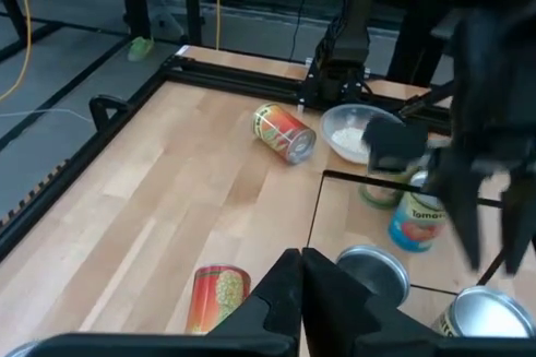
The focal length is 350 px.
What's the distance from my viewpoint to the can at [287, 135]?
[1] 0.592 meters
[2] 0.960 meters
1
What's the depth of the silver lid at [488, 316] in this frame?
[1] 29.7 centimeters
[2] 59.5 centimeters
1
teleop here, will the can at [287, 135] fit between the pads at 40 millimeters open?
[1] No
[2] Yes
1
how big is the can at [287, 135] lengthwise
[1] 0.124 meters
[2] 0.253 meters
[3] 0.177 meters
1
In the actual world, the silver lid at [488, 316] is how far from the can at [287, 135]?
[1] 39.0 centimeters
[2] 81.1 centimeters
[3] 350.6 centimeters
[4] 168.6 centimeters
1
